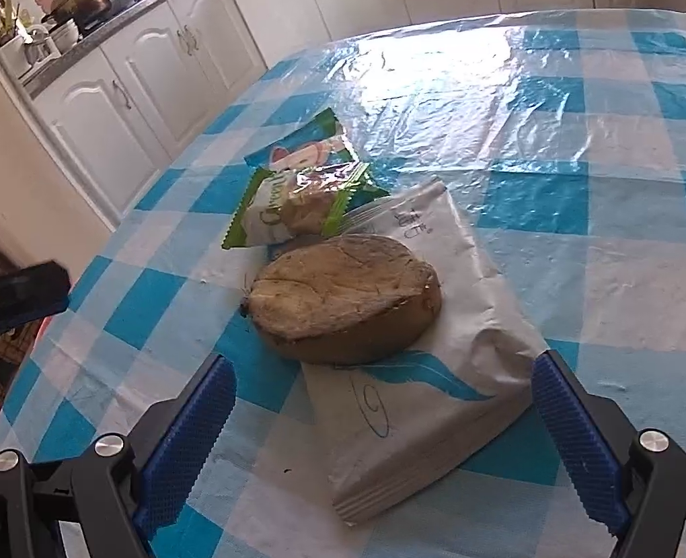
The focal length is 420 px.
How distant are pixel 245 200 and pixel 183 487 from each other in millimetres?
181

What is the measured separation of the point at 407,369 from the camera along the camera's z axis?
13.8 cm

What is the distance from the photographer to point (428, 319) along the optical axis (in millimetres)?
144

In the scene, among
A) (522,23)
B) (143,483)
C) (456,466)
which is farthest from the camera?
(522,23)

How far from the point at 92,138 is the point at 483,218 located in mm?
1465

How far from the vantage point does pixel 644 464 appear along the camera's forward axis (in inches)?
2.31

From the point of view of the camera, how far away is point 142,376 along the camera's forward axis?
0.21 m

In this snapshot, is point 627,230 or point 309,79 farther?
point 309,79

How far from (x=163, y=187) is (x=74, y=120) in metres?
1.17

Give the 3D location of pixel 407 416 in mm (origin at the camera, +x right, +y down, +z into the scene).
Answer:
(20, 45, 128)

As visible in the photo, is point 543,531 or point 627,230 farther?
point 627,230

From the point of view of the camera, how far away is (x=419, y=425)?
12.5 cm

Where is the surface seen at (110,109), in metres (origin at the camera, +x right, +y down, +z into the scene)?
(-0.866, -0.589, 1.248)

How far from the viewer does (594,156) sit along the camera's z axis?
0.19 meters

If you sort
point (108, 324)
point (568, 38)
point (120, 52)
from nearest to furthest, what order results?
point (108, 324), point (568, 38), point (120, 52)

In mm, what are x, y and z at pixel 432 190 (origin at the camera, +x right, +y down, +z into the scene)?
(45, -44, 202)

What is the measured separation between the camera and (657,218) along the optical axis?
6.04 inches

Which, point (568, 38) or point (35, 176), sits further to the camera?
point (35, 176)

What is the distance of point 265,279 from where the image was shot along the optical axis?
187 millimetres

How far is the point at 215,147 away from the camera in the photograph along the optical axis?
371mm

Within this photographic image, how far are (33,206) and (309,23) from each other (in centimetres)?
147.0

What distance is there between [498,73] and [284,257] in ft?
0.76

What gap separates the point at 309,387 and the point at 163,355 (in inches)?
4.15
